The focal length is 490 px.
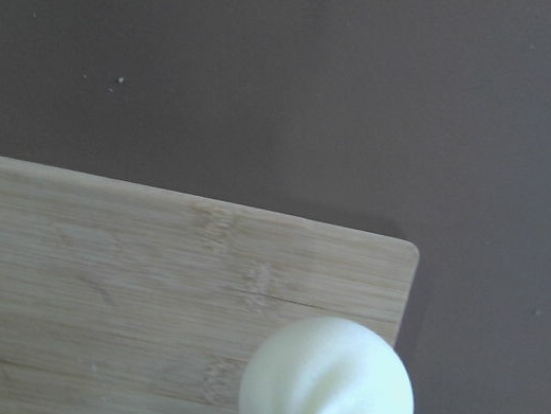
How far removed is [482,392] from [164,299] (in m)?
0.14

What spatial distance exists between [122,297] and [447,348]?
0.451 feet

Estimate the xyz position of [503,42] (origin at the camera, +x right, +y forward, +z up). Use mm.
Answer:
(90, 194, 65)

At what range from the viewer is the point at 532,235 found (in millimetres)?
202

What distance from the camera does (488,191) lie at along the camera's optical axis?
0.662ft

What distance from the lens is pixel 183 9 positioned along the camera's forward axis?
0.20 m

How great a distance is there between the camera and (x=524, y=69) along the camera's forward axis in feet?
0.64

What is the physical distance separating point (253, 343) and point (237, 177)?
68 mm

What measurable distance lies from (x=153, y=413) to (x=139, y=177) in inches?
3.85

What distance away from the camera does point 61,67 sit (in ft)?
0.65

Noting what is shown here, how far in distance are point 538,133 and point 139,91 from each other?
16.2cm

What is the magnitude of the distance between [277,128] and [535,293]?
12.8 centimetres

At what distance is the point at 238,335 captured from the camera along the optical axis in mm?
198

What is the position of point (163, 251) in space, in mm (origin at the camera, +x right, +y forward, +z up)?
(-44, 195, -18)

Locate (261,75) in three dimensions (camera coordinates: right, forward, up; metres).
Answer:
(-0.005, 0.197, 0.052)

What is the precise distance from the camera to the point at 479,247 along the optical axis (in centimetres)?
20.4

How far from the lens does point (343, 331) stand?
0.503ft

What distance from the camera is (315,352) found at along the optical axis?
147 millimetres
